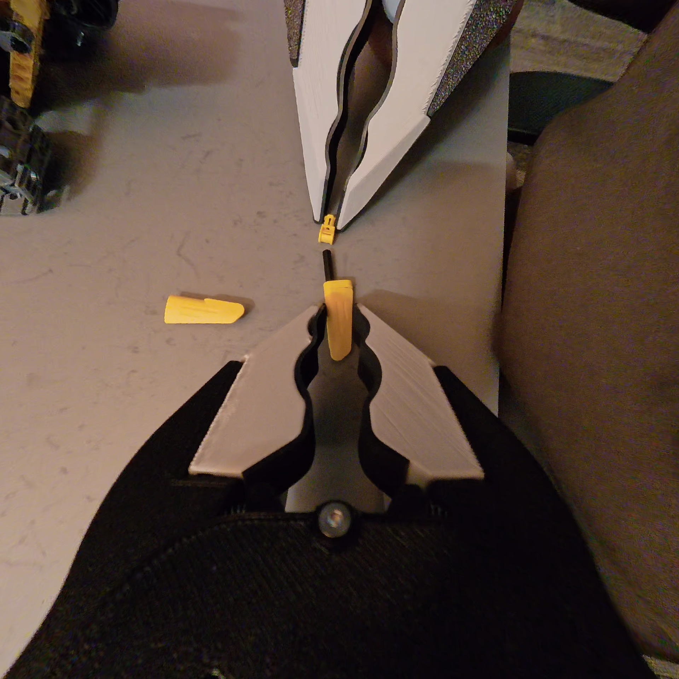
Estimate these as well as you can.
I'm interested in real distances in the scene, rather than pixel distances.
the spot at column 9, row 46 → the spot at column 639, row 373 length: 294 millimetres
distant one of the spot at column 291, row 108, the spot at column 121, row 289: The spot at column 291, row 108
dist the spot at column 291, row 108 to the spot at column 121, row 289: 151 millimetres
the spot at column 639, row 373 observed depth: 102 millimetres
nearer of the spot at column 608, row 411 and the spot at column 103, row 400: The spot at column 608, row 411
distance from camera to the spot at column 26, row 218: 156 millimetres
